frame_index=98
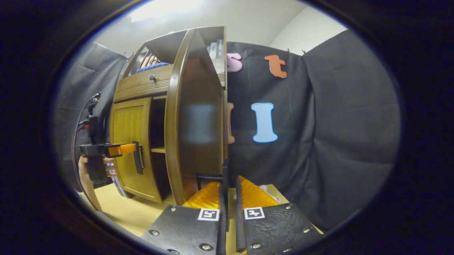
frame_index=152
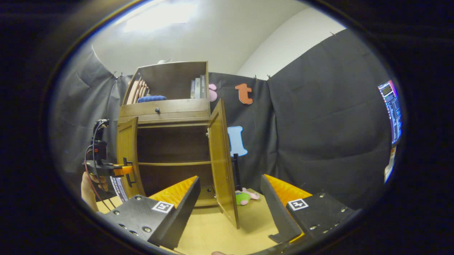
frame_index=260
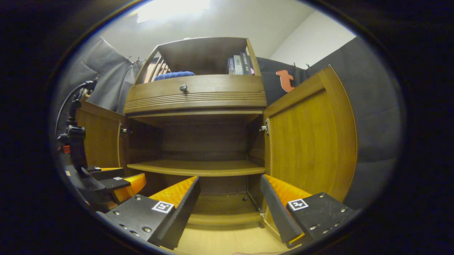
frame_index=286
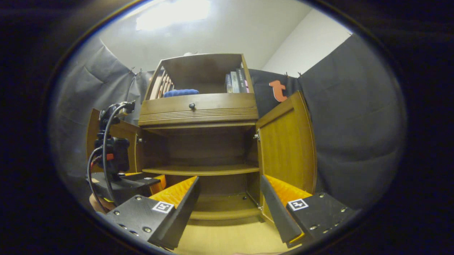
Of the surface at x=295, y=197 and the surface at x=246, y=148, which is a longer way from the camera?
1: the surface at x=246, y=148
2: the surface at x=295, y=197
1
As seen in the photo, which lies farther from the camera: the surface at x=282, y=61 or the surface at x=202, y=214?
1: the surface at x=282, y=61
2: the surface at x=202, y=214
1
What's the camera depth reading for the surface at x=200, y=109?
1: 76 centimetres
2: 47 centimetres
2
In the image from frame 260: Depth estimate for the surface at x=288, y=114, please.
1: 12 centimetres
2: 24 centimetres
2
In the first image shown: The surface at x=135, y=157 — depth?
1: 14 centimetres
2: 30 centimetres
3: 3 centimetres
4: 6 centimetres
2
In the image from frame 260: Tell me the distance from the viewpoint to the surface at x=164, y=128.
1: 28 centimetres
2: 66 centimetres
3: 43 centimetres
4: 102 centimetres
2
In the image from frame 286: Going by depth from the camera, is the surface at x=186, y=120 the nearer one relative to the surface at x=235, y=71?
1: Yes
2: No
1
